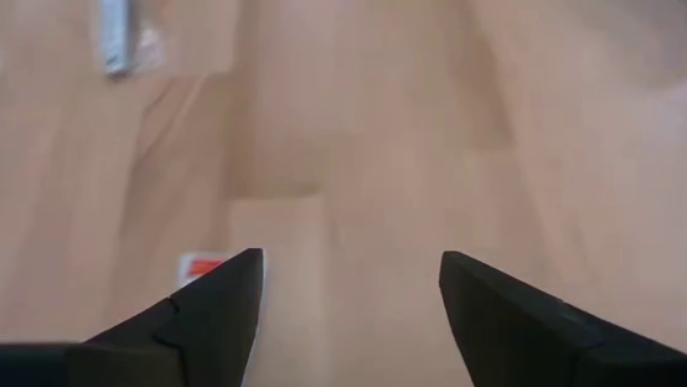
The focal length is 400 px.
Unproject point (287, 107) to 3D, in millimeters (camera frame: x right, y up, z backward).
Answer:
(-29, 44, -206)

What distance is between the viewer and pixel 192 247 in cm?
17.2

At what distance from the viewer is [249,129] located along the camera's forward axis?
200 millimetres

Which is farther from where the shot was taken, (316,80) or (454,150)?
(316,80)

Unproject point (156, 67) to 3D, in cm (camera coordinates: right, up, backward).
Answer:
(-10.5, 7.1, -22.1)

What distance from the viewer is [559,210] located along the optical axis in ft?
0.584

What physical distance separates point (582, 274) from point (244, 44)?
0.663ft

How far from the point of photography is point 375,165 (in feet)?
0.621

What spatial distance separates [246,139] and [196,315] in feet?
0.462

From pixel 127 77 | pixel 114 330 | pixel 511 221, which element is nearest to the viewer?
pixel 114 330

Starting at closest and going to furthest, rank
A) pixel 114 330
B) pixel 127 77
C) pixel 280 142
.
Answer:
pixel 114 330
pixel 280 142
pixel 127 77

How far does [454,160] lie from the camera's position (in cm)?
19.0

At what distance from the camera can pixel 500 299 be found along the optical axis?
78 millimetres

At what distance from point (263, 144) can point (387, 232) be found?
74 millimetres

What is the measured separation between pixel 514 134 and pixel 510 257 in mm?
62

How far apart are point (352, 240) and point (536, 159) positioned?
0.306 feet

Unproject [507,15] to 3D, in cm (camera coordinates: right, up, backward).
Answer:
(9.3, 10.1, -23.4)

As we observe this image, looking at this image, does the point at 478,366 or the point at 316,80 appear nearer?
the point at 478,366

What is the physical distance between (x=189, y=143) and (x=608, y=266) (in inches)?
7.63

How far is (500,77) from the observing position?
21.3 cm

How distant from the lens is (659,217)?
0.176 metres

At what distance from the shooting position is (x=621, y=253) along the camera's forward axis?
16.9cm
